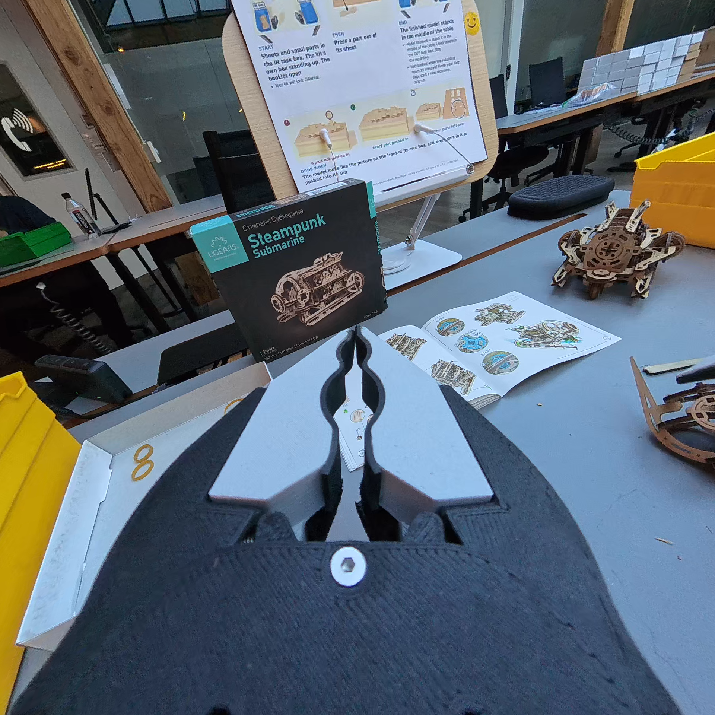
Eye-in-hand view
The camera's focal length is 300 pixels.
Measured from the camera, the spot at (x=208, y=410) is 34.1 centimeters away.
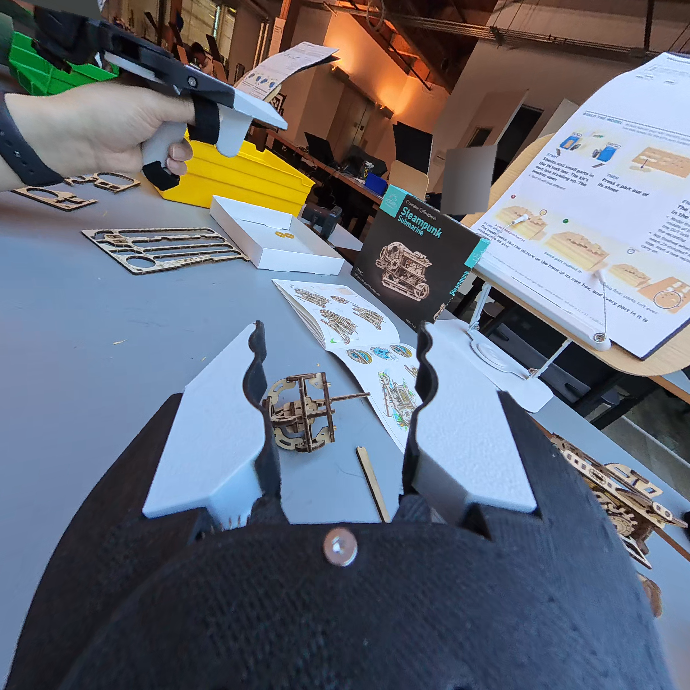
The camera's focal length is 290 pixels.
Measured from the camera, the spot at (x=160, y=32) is 467.4 centimeters away.
